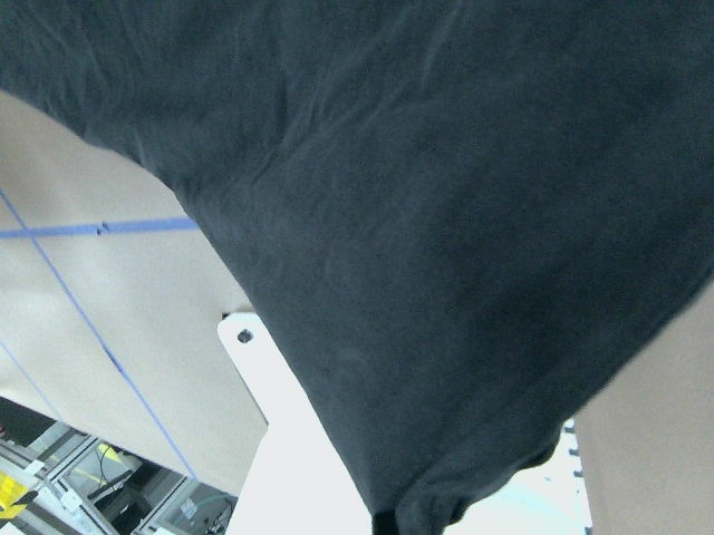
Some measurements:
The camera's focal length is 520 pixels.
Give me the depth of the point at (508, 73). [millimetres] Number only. 202
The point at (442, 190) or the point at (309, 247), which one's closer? point at (442, 190)
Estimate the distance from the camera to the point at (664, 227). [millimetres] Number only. 202
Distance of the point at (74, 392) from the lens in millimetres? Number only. 772
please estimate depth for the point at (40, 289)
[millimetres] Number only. 604
